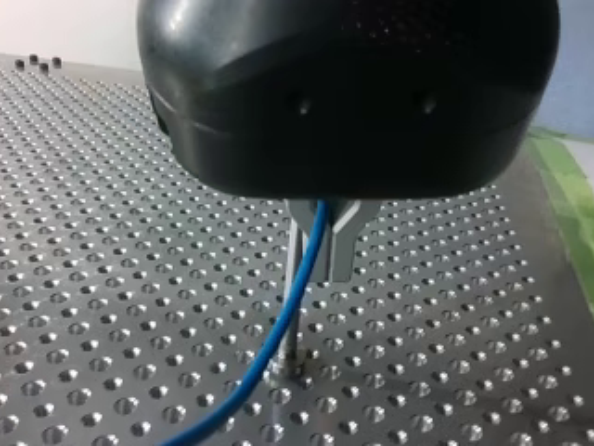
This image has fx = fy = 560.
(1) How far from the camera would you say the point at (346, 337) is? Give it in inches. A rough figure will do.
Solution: 11 in
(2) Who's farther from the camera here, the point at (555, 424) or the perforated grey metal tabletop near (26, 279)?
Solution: the perforated grey metal tabletop near (26, 279)
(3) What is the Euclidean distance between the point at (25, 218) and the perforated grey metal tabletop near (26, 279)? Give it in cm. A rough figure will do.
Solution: 7 cm
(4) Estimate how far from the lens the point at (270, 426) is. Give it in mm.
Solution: 225 mm
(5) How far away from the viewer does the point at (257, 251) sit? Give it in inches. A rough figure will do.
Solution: 13 in
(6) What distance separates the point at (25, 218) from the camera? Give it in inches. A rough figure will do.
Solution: 14 in
